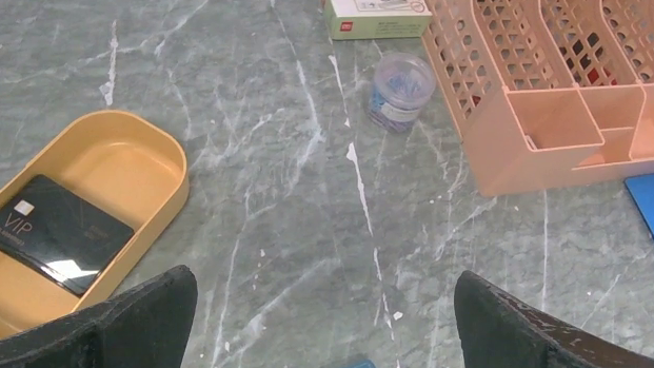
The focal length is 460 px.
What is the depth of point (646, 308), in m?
0.45
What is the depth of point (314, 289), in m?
0.39
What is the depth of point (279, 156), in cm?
43.5
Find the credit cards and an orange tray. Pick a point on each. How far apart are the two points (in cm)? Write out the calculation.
Credit cards: pixel (58, 232), depth ≈ 33.2 cm
Orange tray: pixel (97, 153), depth ≈ 39.0 cm
Offset in the image plane ≈ 6.7 cm
Depth offset = 39.0 - 33.2 = 5.8 cm
Distance = √(offset in the image plane² + depth offset²) = √(6.7² + 5.8²) = 8.9 cm
